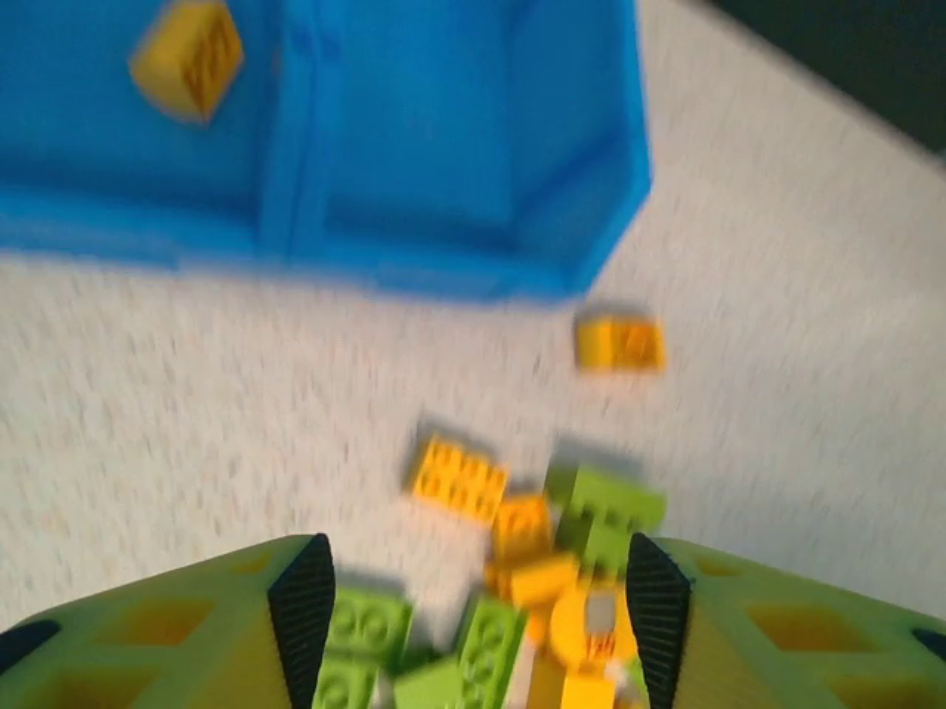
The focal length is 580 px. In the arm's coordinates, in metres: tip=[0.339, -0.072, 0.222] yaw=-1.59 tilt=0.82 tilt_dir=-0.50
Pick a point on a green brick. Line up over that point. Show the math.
Green brick: pixel (494, 627)
Spot straight below the gripper: (290, 513)
Error right in the image: about 0.106 m
Error up in the image: about -0.058 m
Image right, in the arm's axes = (cos(yaw), sin(yaw)) = (cos(-1.59), sin(-1.59)) = (-0.019, -1.000)
Image up, in the arm's axes = (-sin(yaw), cos(yaw)) = (1.000, -0.019)
Move = error right * image right + error up * image up = 0.106 * (-0.019, -1.000) + (-0.058) * (1.000, -0.019) = (-0.060, -0.105) m
New position = tip + move = (0.339, -0.072) + (-0.060, -0.105) = (0.279, -0.177) m
Distance to move = sqrt((-0.060)^2 + (-0.105)^2) = 0.121 m
Lined up to begin with (within 0.02 m)? 0.121 >= 0.02, so no
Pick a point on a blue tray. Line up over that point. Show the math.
Blue tray: pixel (445, 148)
Spot straight below the gripper: (290, 513)
Error right in the image: about 0.073 m
Error up in the image: about 0.212 m
Image right, in the arm's axes = (cos(yaw), sin(yaw)) = (cos(-1.59), sin(-1.59)) = (-0.019, -1.000)
Image up, in the arm's axes = (-sin(yaw), cos(yaw)) = (1.000, -0.019)
Move = error right * image right + error up * image up = 0.073 * (-0.019, -1.000) + 0.212 * (1.000, -0.019) = (0.211, -0.077) m
New position = tip + move = (0.339, -0.072) + (0.211, -0.077) = (0.550, -0.149) m
Distance to move = sqrt(0.211^2 + (-0.077)^2) = 0.225 m
Lined up to begin with (within 0.02 m)? 0.225 >= 0.02, so no
